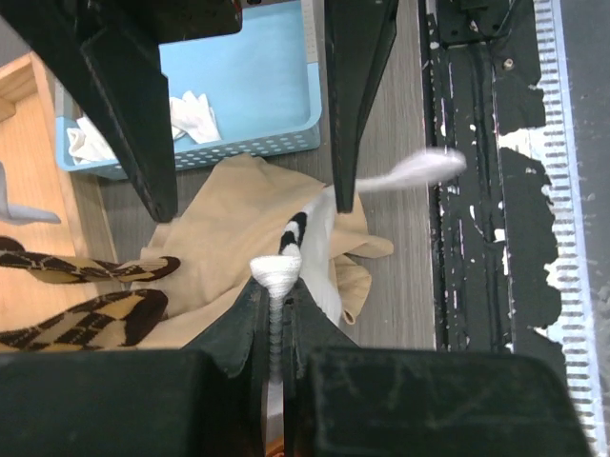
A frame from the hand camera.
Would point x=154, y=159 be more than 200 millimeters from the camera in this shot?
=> Nope.
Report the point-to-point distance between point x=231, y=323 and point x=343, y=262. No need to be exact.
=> Roughly 337 millimeters.
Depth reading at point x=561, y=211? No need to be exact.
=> Roughly 407 millimeters.
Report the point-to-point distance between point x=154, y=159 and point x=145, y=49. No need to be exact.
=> Roughly 44 millimeters.
